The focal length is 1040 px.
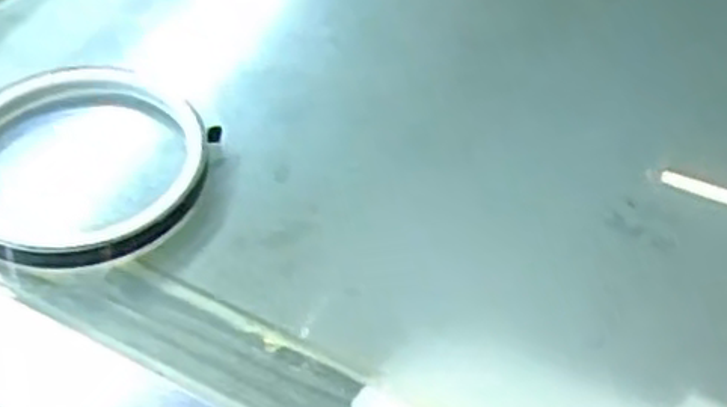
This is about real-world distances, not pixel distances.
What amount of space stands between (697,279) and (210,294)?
0.497 feet

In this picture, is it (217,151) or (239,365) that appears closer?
(239,365)

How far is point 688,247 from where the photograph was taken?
13.21 inches

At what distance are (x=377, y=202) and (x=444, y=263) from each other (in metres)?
0.032

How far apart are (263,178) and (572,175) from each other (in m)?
0.104

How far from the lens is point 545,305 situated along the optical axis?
0.321m

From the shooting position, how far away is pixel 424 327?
0.312 meters

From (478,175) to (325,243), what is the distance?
0.060m

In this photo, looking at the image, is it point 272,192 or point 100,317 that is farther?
point 272,192

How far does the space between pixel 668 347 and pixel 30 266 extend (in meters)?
0.195

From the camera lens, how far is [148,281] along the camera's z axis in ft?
1.053

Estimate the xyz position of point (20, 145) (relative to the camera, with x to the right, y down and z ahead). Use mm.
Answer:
(-120, -20, 360)

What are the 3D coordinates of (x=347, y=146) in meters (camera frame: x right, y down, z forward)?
(-0.006, -0.020, 0.361)

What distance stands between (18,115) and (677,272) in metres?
0.228

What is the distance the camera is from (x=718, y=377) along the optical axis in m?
0.305

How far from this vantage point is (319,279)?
0.321 metres

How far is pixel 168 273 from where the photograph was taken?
32.2 centimetres

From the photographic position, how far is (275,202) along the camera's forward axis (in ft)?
1.125

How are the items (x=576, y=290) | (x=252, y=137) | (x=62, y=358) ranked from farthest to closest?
(x=252, y=137) → (x=576, y=290) → (x=62, y=358)

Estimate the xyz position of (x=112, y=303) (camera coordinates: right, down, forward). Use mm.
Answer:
(-76, 31, 315)

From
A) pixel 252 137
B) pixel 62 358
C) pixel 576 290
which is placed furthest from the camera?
pixel 252 137

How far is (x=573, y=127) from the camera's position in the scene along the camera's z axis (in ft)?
1.214

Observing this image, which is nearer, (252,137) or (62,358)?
(62,358)
